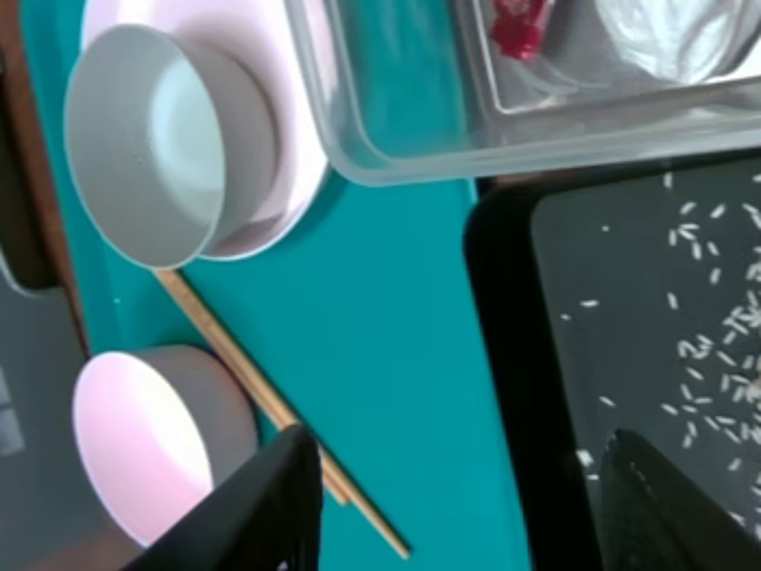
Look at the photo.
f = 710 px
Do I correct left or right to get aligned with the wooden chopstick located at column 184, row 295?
left
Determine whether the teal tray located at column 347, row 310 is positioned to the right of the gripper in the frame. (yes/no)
no
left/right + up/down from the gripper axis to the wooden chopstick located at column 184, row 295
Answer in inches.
left by 6.3in / down by 5.8in
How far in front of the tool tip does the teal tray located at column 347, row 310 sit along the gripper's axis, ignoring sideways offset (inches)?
around 9.2in
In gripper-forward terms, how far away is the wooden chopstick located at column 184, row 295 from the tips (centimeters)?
around 28.1cm
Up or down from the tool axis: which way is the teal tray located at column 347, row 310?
down
